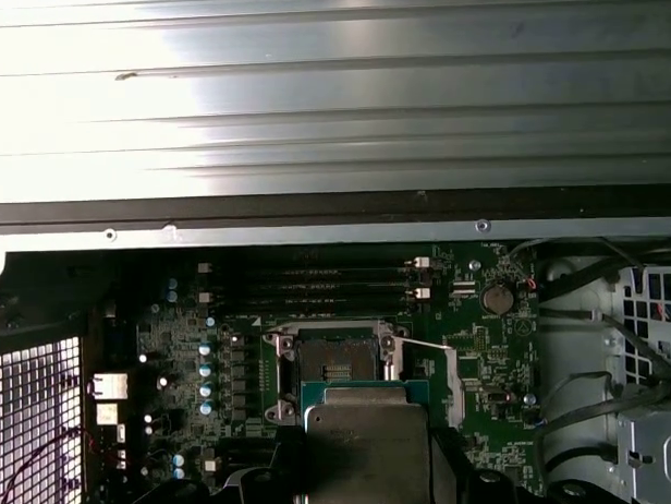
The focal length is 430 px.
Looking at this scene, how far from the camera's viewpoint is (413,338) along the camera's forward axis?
0.302 metres

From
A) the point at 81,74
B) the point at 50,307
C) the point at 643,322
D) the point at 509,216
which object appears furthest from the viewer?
the point at 81,74

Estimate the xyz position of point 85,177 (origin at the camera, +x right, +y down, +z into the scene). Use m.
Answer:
(-0.197, -0.059, 0.337)

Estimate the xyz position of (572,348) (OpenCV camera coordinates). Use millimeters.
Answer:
(173, 70, 311)

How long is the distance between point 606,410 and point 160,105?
0.364 m

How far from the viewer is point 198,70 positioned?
0.337 metres

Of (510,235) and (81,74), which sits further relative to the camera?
(81,74)

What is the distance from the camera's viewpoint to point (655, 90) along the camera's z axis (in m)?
0.326

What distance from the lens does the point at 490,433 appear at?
11.71 inches

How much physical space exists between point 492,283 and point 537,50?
0.604 feet

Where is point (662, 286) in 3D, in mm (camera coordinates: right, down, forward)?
(204, 21, 266)

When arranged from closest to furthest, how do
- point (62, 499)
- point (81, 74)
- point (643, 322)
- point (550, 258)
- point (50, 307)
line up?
point (50, 307) → point (62, 499) → point (643, 322) → point (550, 258) → point (81, 74)

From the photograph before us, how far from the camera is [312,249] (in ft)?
1.006

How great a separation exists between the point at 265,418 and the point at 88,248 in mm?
190

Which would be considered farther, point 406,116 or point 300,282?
point 406,116

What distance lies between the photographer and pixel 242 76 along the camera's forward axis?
1.103 feet

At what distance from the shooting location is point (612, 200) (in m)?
0.155

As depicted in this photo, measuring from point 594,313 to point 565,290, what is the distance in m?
0.027

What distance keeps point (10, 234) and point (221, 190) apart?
18.0cm

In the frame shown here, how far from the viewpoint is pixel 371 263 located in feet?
0.997

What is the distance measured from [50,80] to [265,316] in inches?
10.03

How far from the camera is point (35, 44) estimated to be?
340 mm

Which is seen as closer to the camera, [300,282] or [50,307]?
[50,307]
